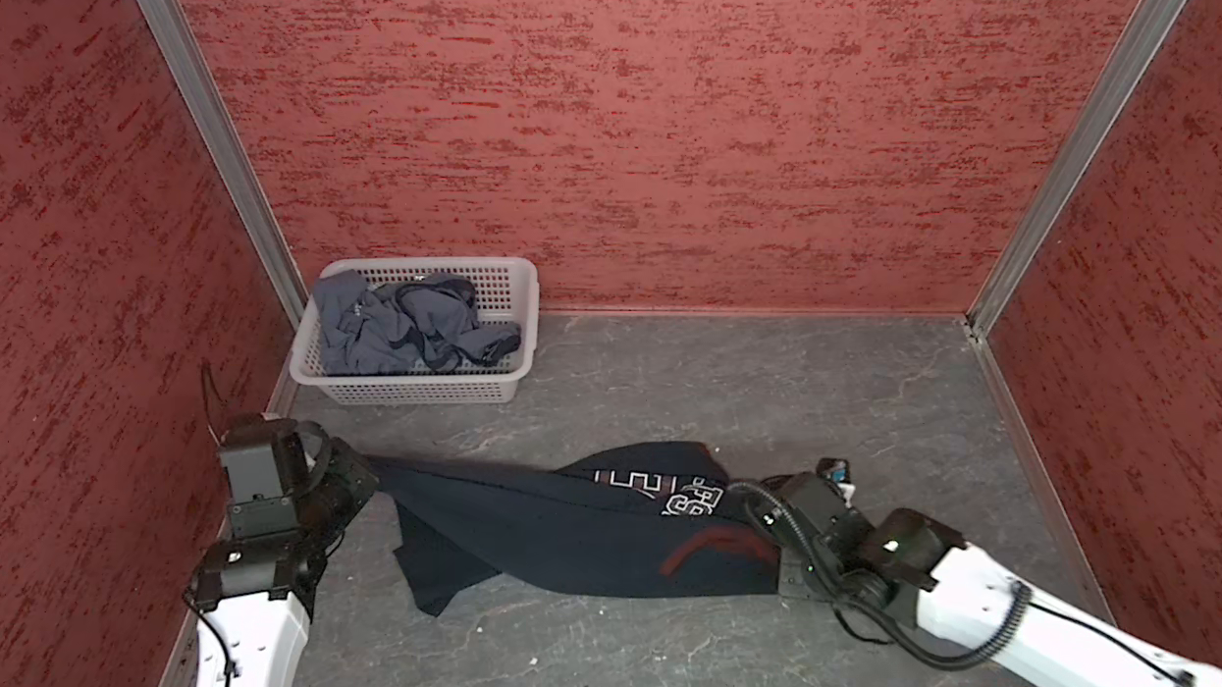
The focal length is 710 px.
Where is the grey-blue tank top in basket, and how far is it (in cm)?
(363, 323), 110.8 cm
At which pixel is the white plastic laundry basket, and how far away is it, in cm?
(506, 290), 120.4 cm
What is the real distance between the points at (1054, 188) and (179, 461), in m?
1.281
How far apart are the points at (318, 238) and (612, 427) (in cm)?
56.8
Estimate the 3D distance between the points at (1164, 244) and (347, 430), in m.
1.132
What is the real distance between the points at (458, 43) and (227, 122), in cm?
35.6
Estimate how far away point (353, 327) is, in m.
1.103
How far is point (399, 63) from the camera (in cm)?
92.6
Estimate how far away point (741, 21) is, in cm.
88.0
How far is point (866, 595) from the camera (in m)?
0.556
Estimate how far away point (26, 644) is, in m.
0.679
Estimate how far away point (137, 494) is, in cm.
84.2
